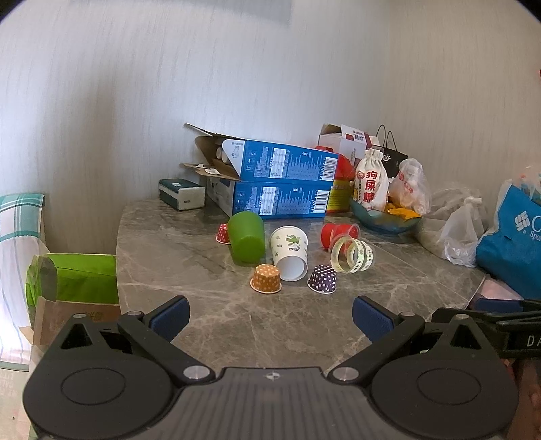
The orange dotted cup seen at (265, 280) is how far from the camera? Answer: 368mm.
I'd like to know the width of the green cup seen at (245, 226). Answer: 62mm.
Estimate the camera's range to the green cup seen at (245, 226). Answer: 447mm.
